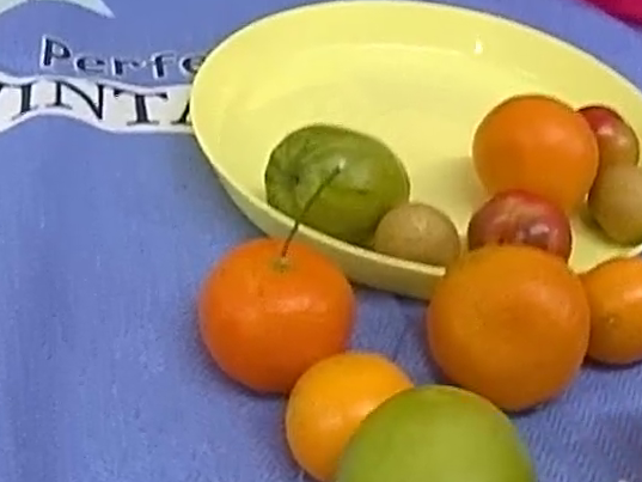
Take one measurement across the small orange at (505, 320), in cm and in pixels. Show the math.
Real size ≈ 4.3 cm
Edge pixels: (438, 285), (582, 360)
Size in the image = √((582 − 438)² + (360 − 285)²) = 162 px
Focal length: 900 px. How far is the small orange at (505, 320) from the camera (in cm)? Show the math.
Depth = focal length × real size / size in the image = 900 × 4.3 / 162 = 23.9 cm
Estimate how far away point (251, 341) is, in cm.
22.2
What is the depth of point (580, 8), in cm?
46.4
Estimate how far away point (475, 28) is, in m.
0.394
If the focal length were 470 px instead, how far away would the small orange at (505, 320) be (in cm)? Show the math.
Depth = focal length × real size / size in the image = 470 × 4.3 / 162 = 12.5 cm
